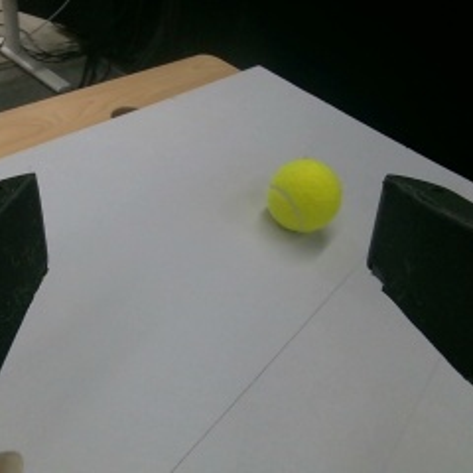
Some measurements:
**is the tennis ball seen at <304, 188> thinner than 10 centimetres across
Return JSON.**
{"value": true}

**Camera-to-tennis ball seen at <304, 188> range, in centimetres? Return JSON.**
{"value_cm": 36.2}

